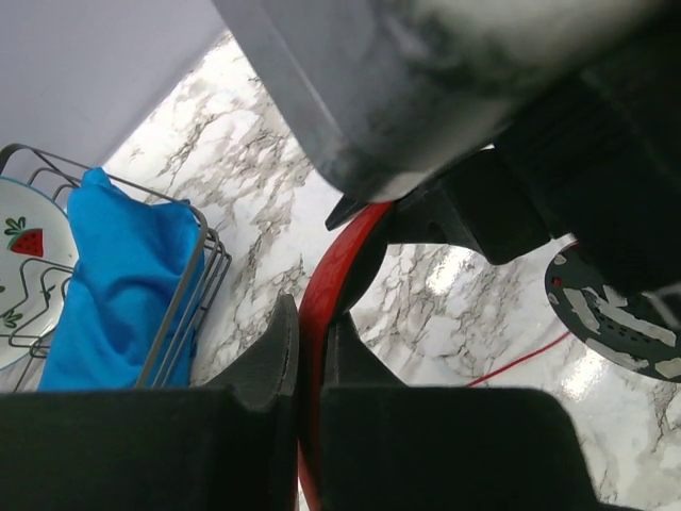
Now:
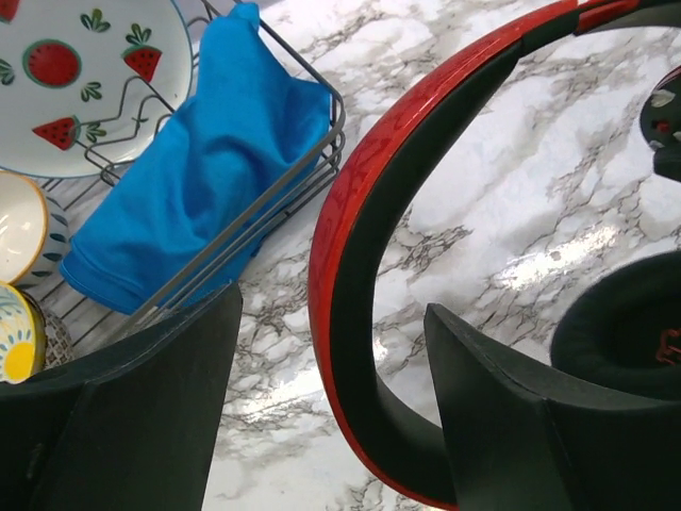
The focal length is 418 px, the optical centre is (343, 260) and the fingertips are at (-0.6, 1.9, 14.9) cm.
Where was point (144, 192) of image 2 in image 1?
[73, 351]
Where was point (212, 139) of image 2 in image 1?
[109, 286]
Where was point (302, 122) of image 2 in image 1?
[178, 237]
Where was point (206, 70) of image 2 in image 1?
[80, 237]
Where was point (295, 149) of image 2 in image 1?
[180, 261]
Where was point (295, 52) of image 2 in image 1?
[147, 188]
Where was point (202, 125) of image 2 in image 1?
[96, 279]
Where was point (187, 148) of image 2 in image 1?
[93, 301]
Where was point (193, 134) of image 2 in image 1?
[92, 289]
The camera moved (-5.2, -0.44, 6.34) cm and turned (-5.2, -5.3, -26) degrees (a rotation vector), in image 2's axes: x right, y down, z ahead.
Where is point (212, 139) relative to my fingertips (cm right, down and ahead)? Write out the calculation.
Match in image 1: (109, 286)
Lens distortion: small
With the camera's turn undone = (109, 286) rotated by (5.2, 5.3, 26) degrees = (174, 156)
Parallax in x = 174 - 212 = -38 px
Pixels from centre = 174 - 343 = -169 px
Depth = (focal length * move right - pixels from centre * move ahead) / parallax = (418 * (-5.2) - (-169) * 6.34) / (-38) = (-2173.6 - (-1071.46)) / (-38) = -1102.14 / (-38) = 29.0 cm
Right of the camera = (x - centre x) * depth / focal length = (212 - 343) * 29.0 / 418 = -9.1 cm
Down from the camera = (y - centre y) * depth / focal length = (139 - 260) * 29.0 / 418 = -8.4 cm
Offset = (right, down, depth) - fingertips = (-9.1, -8.4, 29.0) - (-0.6, 1.9, 14.9) = (-8.5, -10.3, 14.1) cm
Would the fingertips close on that exact spot? no
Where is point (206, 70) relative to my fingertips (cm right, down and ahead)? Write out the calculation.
Match in image 1: (80, 237)
Lens distortion: small
With the camera's turn undone = (80, 237) rotated by (5.2, 5.3, 26) degrees = (168, 100)
Parallax in x = 168 - 206 = -38 px
Pixels from centre = 168 - 343 = -175 px
Depth = (focal length * move right - pixels from centre * move ahead) / parallax = (418 * (-5.2) - (-175) * 6.34) / (-38) = (-2173.6 - (-1109.5)) / (-38) = -1064.1 / (-38) = 28.0 cm
Right of the camera = (x - centre x) * depth / focal length = (206 - 343) * 28.0 / 418 = -9.2 cm
Down from the camera = (y - centre y) * depth / focal length = (70 - 260) * 28.0 / 418 = -12.7 cm
Offset = (right, down, depth) - fingertips = (-9.2, -12.7, 28.0) - (-0.6, 1.9, 14.9) = (-8.6, -14.6, 13.1) cm
Would the fingertips close on that exact spot? no
